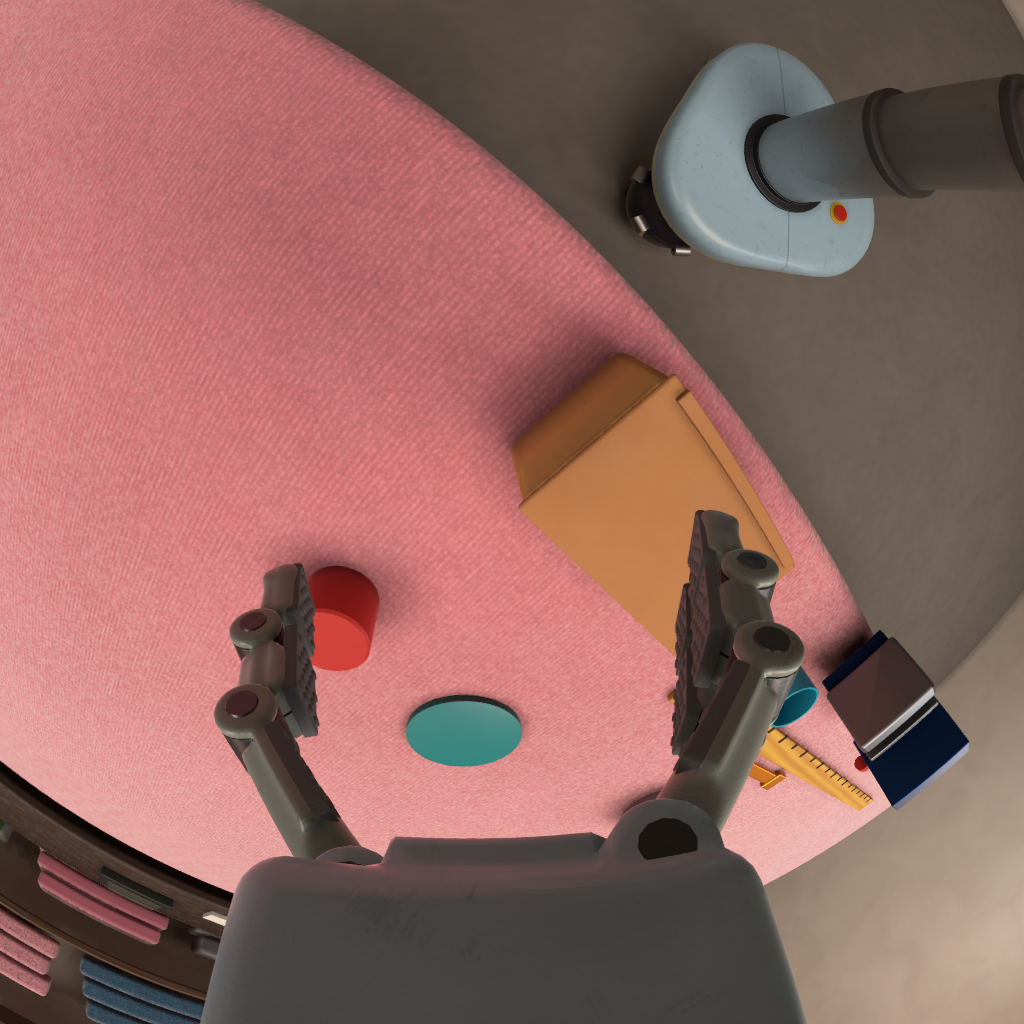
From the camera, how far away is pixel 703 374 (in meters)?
0.302

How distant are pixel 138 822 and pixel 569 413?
1008 millimetres

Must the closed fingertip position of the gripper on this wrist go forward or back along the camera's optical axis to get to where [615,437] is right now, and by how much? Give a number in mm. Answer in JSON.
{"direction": "forward", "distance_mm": 76}

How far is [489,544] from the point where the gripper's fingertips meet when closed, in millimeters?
196

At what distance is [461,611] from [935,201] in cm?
173.0

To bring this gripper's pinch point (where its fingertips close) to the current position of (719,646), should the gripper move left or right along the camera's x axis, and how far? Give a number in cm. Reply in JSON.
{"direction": "right", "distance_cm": 4.7}

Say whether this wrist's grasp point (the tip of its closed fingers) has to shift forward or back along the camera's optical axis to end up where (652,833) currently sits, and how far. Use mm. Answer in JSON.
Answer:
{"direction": "back", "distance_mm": 95}

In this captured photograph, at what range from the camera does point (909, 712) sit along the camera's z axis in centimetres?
33.1

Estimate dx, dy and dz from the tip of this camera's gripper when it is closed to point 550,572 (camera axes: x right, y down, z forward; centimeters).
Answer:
(3.4, 2.4, 21.2)

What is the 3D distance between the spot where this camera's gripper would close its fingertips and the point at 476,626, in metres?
0.243

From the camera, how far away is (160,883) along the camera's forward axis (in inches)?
32.39

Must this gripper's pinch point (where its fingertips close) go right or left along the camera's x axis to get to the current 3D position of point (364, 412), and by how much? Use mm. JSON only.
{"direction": "left", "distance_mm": 87}

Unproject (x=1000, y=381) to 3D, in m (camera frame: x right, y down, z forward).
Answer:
(1.893, -0.506, 1.119)

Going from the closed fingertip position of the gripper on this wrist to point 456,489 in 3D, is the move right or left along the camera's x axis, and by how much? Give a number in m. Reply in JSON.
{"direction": "left", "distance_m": 0.032}

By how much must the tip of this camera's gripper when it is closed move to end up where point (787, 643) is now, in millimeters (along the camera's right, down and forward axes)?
(57, 4, -65)

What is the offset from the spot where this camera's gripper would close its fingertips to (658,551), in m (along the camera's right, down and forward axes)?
(0.085, 0.000, 0.109)

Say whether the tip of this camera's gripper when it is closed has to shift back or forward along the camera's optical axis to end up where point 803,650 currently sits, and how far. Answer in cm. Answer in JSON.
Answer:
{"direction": "back", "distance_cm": 6.6}

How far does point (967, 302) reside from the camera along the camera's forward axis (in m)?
0.977

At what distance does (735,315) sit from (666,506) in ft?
3.281

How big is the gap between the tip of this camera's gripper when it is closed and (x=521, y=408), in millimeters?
175
